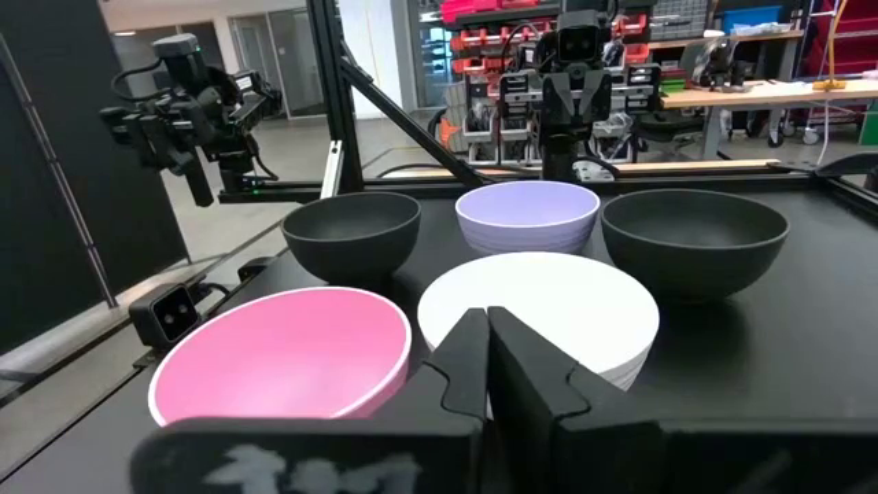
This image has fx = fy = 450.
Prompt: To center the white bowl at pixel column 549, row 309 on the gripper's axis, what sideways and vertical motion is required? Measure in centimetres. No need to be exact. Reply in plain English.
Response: In the gripper frame, pointing the fingers straight at the white bowl at pixel column 549, row 309 calls for a shift of 7cm to the right and 10cm down.

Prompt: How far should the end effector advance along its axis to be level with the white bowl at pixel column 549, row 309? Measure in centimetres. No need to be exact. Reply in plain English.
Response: Projected onto the approach axis, the distance from the fingertips to the white bowl at pixel column 549, row 309 comes to 19cm.

